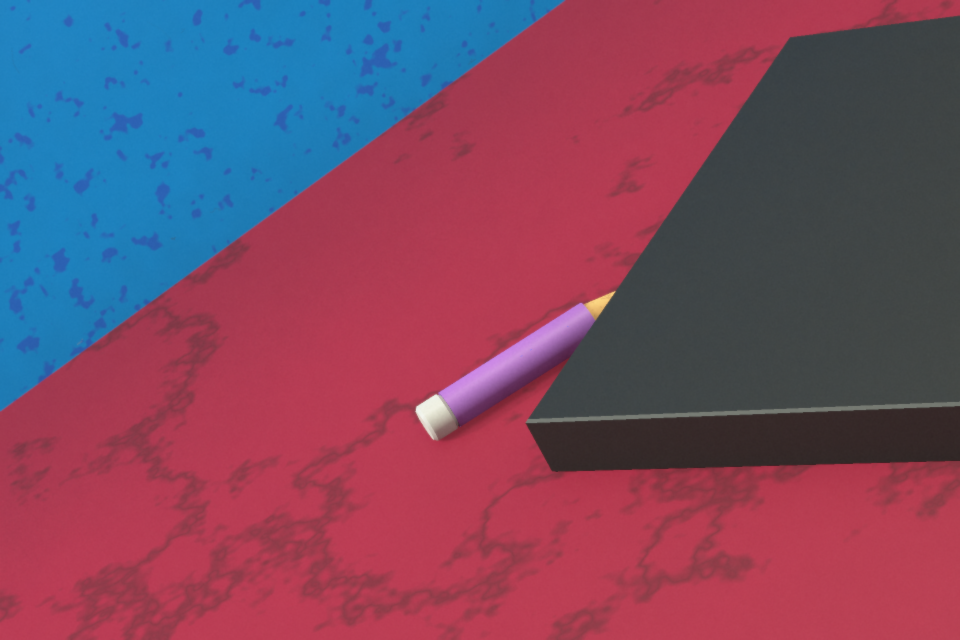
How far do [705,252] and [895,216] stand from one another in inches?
2.44

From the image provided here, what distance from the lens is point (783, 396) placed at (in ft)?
2.796

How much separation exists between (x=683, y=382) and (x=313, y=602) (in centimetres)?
12.8

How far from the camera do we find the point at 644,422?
87.7cm

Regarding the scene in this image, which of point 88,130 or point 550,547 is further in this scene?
point 88,130

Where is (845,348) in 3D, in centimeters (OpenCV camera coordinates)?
(10.0, 0.8, 85.8)

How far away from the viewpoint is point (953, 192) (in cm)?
89.9

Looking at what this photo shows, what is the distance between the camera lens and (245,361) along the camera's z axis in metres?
1.053

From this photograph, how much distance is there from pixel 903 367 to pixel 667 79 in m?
0.268

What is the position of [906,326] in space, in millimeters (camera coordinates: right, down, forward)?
(116, 2, 853)

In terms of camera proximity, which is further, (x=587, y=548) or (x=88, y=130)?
(x=88, y=130)

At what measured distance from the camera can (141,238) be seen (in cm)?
127.1

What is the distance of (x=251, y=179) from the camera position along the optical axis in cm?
128.8

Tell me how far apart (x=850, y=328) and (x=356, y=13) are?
472 mm

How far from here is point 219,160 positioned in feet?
4.196

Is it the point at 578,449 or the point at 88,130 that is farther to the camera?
the point at 88,130

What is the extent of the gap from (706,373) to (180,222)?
443 millimetres

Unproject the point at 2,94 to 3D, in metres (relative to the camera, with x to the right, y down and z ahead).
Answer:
(-0.187, -0.088, 1.226)

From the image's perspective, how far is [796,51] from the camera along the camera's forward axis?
1.012 metres

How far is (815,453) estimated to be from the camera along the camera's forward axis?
852 mm

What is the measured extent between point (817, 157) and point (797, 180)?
11 mm
